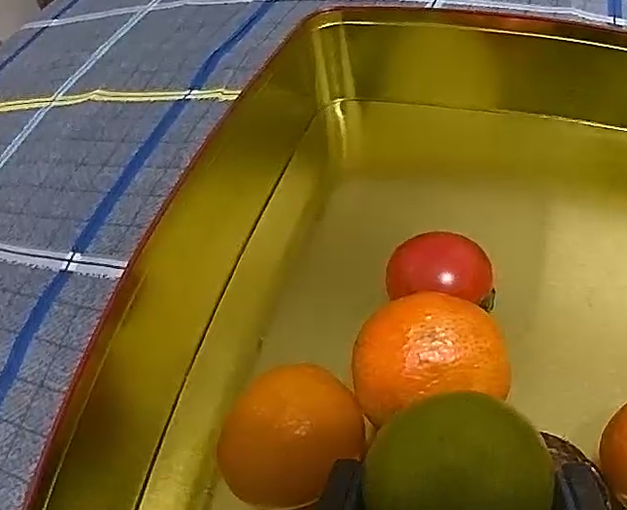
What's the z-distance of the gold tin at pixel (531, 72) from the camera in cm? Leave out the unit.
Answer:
22
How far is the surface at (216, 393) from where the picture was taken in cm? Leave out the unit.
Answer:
18
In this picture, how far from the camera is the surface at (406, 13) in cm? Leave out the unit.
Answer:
22
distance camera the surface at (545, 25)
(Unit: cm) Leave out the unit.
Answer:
20
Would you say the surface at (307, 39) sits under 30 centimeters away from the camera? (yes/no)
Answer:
yes
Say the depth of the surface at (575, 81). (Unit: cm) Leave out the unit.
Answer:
22
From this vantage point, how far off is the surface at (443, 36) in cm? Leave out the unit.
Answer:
22
